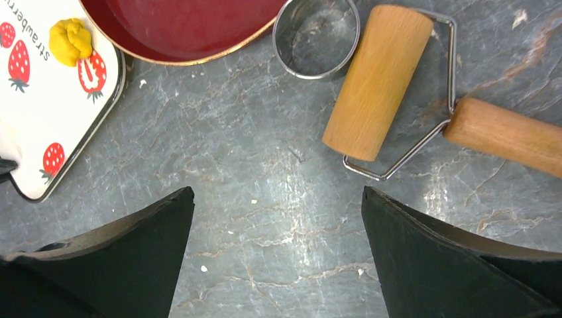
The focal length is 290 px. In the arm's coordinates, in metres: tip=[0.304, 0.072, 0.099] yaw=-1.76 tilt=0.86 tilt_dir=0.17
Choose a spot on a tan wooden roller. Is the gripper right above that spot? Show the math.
Tan wooden roller: at (399, 28)
Going straight down, the gripper lands at: (321, 170)
Offset right in the image ≈ 0.057 m
Offset up in the image ≈ 0.092 m
Image right, in the arm's axes = (cos(yaw), sin(yaw)) = (cos(-1.76), sin(-1.76)) = (-0.188, -0.982)
Image up, in the arm's axes = (-sin(yaw), cos(yaw)) = (0.982, -0.188)
Move = offset right * image right + offset up * image up = 0.057 * (-0.188, -0.982) + 0.092 * (0.982, -0.188) = (0.080, -0.073) m
Goal = tip + move = (0.304, 0.072) + (0.080, -0.073) = (0.384, -0.001) m
Length of the move = sqrt(0.080^2 + (-0.073)^2) = 0.108 m
Lined up (within 0.02 m)? 0.108 >= 0.02, so no
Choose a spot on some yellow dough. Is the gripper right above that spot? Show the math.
Yellow dough: at (69, 36)
Going straight down, the gripper lands at: (321, 170)
Offset right in the image ≈ -0.262 m
Offset up in the image ≈ 0.133 m
Image right, in the arm's axes = (cos(yaw), sin(yaw)) = (cos(-1.76), sin(-1.76)) = (-0.188, -0.982)
Image up, in the arm's axes = (-sin(yaw), cos(yaw)) = (0.982, -0.188)
Move = offset right * image right + offset up * image up = -0.262 * (-0.188, -0.982) + 0.133 * (0.982, -0.188) = (0.180, 0.232) m
Goal = tip + move = (0.304, 0.072) + (0.180, 0.232) = (0.484, 0.304) m
Length of the move = sqrt(0.180^2 + 0.232^2) = 0.294 m
Lined up (within 0.02 m)? 0.294 >= 0.02, so no
